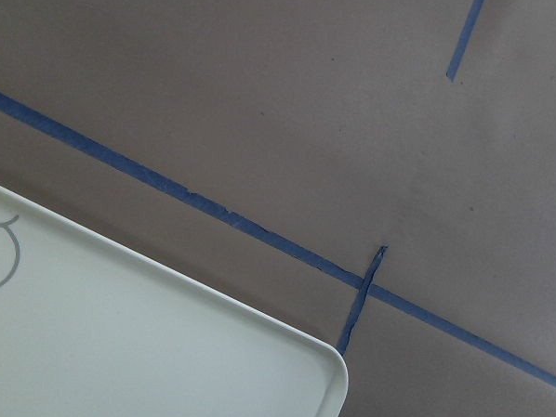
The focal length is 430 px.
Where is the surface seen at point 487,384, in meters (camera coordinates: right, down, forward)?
(0.201, 0.169, 0.417)

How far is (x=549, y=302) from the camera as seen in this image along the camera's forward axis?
1.485 feet

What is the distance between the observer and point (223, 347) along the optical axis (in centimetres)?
31.1

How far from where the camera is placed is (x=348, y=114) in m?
0.355

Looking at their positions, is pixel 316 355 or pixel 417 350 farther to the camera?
pixel 417 350

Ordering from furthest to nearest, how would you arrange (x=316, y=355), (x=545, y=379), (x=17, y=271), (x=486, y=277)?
1. (x=545, y=379)
2. (x=486, y=277)
3. (x=316, y=355)
4. (x=17, y=271)

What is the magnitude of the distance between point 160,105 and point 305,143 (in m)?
0.113

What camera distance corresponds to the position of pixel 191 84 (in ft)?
0.997

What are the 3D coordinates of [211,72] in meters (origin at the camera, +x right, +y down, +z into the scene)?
(-0.048, -0.098, 0.310)

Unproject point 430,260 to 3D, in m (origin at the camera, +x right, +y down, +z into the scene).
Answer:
(0.136, 0.047, 0.389)

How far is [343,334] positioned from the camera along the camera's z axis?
35.3 cm

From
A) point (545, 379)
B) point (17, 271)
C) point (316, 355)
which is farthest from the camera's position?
point (545, 379)

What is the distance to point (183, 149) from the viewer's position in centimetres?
30.2

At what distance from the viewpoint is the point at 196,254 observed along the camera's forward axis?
30.5cm

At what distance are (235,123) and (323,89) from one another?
0.080 meters

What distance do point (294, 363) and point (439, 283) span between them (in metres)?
0.155

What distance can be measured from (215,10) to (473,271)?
12.67 inches

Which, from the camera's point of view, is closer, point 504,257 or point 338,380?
point 338,380

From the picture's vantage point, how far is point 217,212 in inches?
12.25

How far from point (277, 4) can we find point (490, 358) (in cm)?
37.4

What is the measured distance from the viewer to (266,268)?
0.326m

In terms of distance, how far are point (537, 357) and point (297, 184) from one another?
32.3 cm

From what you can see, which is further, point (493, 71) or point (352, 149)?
point (493, 71)
